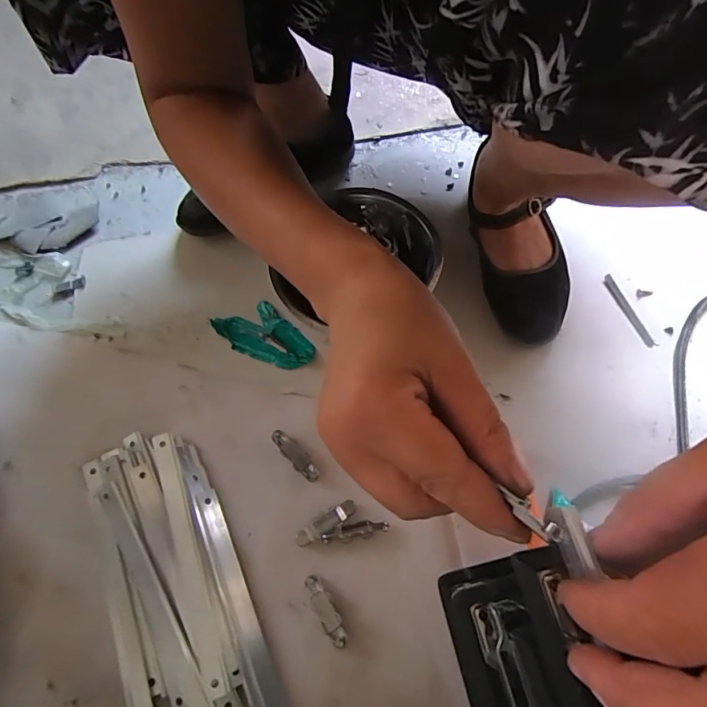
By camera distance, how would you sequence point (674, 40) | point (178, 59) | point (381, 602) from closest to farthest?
point (674, 40), point (178, 59), point (381, 602)

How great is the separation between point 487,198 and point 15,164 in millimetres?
629

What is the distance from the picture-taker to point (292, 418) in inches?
16.79

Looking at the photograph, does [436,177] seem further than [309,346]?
Yes

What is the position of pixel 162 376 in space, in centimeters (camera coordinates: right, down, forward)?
(-20.4, 2.5, 46.0)

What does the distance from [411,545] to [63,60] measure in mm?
535

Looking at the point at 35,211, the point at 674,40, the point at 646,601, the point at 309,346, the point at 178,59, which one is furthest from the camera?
the point at 35,211

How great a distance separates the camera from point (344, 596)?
37.4cm

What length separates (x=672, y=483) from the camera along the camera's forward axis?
14.0cm

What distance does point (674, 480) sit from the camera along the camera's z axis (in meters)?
0.14

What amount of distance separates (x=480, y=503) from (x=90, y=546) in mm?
390

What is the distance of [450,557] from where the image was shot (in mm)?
383

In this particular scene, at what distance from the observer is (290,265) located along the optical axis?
240 millimetres

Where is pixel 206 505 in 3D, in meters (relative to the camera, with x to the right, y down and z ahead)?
(-0.135, 0.140, 0.394)

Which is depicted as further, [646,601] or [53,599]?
[53,599]

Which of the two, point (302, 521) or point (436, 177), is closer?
point (302, 521)

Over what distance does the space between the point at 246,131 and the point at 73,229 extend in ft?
1.30

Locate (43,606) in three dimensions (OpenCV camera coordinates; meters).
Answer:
(-0.271, 0.221, 0.374)

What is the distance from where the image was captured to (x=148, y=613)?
36.8 centimetres

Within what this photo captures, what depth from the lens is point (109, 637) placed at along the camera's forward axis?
1.219 feet

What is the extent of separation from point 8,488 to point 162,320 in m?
0.22

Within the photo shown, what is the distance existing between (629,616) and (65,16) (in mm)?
533

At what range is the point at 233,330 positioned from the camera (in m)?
0.49
